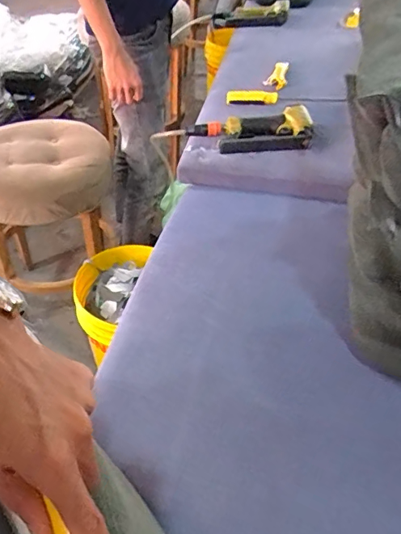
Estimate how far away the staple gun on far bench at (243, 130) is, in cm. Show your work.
Opposite edges: (186, 136), (308, 111)
Real size ≈ 26.2 cm
Size in the image = √((308 − 186)² + (136 − 111)²) = 125 px
Focal length ≈ 470 px
Distance from the camera = focal length × real size / size in the image = 470 × 26.2 / 125 = 98.5 cm
